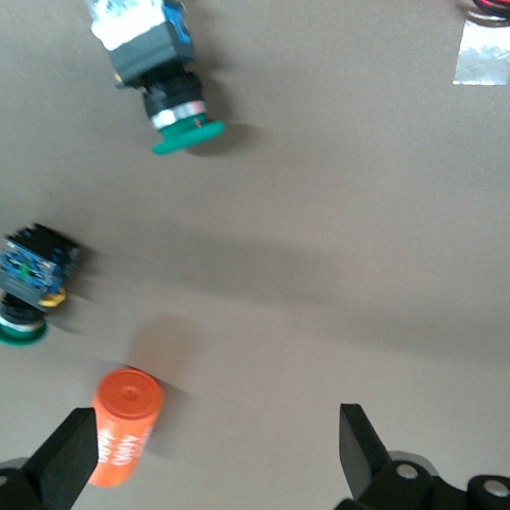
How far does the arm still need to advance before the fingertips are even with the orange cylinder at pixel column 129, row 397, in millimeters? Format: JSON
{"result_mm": 118}
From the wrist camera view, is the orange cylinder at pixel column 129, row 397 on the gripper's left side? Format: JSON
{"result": true}
